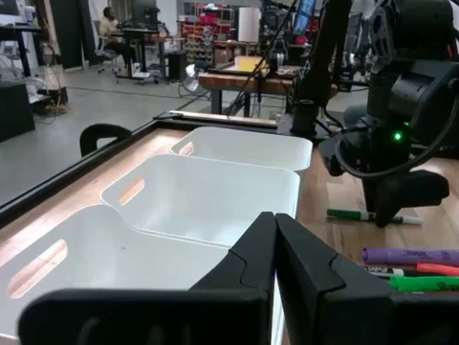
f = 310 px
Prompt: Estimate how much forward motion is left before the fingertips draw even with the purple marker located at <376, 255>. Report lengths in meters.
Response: 0.204m

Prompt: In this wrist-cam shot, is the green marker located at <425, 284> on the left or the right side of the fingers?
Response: right

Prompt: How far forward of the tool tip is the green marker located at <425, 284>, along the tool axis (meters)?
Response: 0.161m

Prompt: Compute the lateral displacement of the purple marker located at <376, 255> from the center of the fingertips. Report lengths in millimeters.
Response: right by 132mm

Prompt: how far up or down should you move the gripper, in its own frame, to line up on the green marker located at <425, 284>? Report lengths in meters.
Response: down by 0.156m

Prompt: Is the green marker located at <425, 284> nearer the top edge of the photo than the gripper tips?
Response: no

